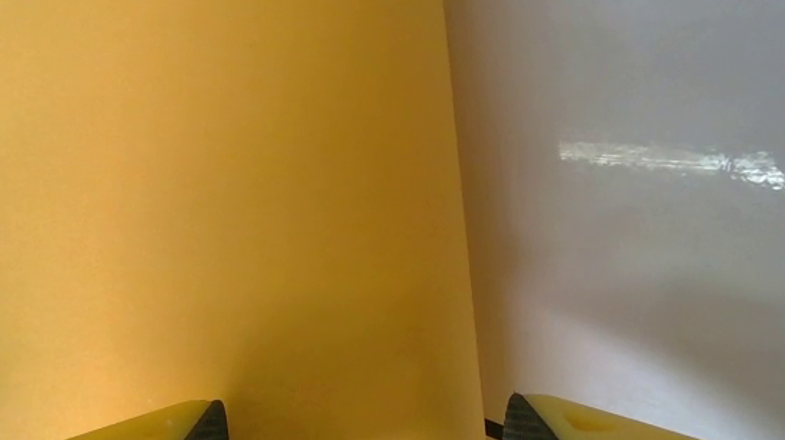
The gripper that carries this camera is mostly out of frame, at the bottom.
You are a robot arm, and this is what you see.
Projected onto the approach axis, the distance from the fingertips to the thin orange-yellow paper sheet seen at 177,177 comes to 21 millimeters.
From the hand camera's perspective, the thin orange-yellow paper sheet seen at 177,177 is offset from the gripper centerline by 36 millimeters up.
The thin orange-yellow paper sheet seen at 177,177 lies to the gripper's left.
